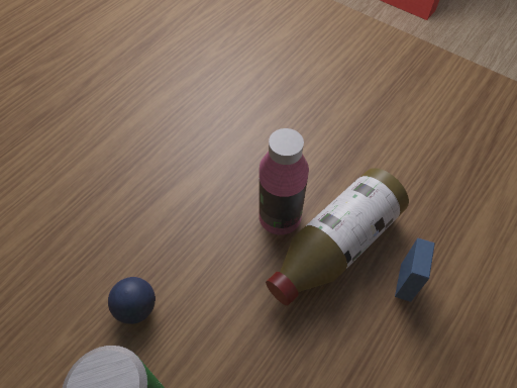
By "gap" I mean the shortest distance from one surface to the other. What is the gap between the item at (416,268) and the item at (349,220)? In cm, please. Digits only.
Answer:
3.1
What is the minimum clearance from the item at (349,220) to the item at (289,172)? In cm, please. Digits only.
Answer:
1.5
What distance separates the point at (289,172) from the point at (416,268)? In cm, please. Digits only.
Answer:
14.0
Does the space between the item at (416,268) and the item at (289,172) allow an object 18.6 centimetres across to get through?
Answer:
No
